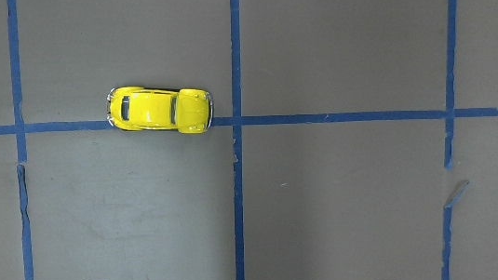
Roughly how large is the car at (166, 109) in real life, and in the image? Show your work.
Physical size ≈ 11.3 cm
Endpoints: (107, 108), (212, 111)
Apparent size = √((212 - 107)² + (111 - 108)²) = 105 px
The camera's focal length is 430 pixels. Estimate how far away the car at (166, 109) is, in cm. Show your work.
Depth = focal length · physical size / apparent size = 430 · 11.3 / 105 = 46.3 cm
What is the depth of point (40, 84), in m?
0.476
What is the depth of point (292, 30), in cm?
47.6
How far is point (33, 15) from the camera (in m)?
0.469
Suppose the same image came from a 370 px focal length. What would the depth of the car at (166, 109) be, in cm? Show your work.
Depth = focal length · physical size / apparent size = 370 · 11.3 / 105 = 39.8 cm
